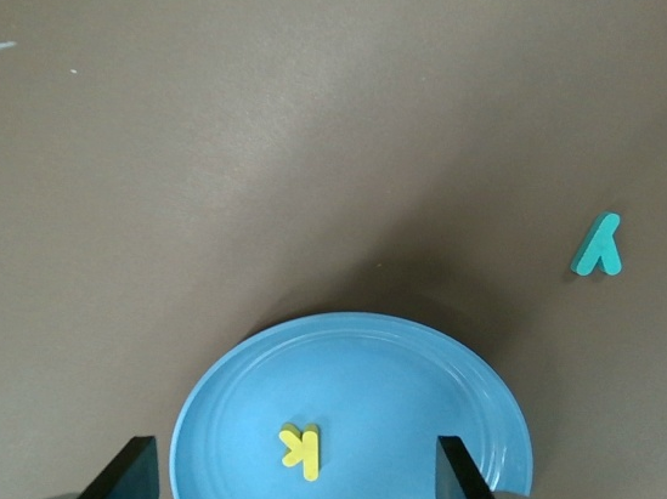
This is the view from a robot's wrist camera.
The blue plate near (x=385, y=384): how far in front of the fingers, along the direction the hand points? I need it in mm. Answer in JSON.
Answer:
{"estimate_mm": 95}
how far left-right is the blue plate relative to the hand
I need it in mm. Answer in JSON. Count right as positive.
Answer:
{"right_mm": 42}
